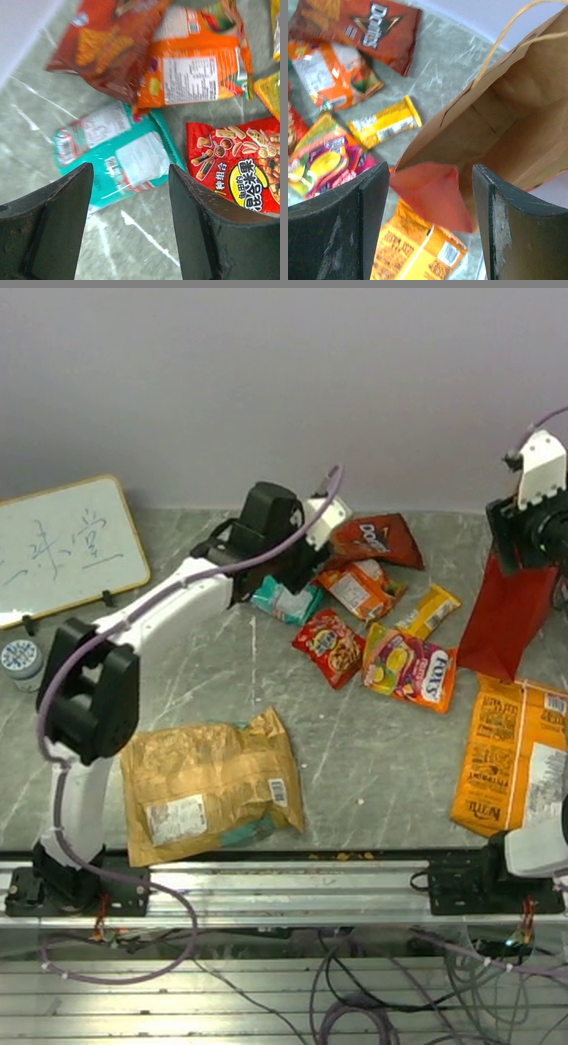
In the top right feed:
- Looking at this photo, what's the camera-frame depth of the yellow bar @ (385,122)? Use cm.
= 43.5
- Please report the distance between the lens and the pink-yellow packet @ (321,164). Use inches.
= 15.8
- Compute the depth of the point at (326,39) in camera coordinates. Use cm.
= 39.1
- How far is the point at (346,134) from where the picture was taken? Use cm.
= 41.9
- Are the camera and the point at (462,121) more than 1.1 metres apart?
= No
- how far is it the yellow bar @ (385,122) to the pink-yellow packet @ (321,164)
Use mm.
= 132
